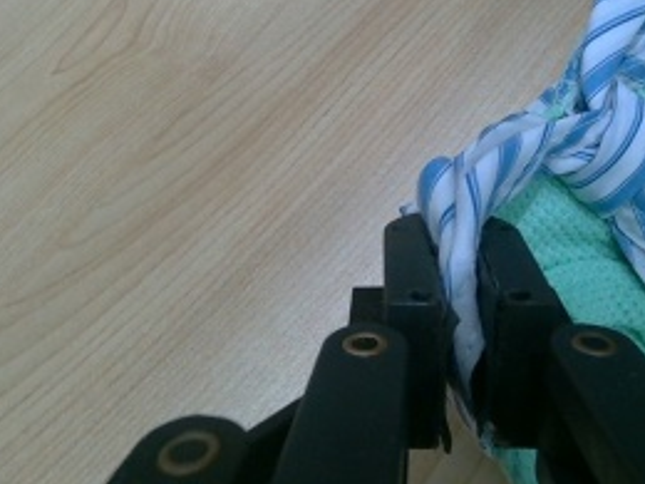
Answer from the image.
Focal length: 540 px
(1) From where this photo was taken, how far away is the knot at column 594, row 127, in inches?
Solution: It's roughly 3.5 in from the lens.
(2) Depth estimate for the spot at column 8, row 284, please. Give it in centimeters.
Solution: The spot at column 8, row 284 sits about 16.9 cm away.
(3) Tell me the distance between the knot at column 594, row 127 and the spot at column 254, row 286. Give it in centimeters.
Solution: I'd say 10.1 cm.
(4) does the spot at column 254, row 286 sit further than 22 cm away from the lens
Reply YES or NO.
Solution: NO
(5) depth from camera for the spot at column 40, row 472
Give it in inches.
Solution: The spot at column 40, row 472 sits about 6.0 in away.
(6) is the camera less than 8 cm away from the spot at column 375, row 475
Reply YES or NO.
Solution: YES
